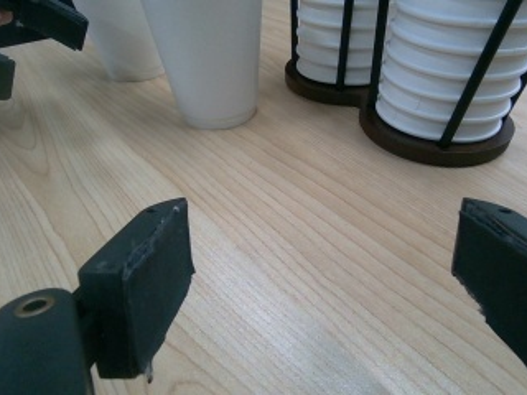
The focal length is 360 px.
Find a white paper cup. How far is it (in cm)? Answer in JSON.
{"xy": [205, 30], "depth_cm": 21.8}
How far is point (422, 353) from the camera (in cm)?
14.1
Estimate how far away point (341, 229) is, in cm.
19.1
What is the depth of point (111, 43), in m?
0.31
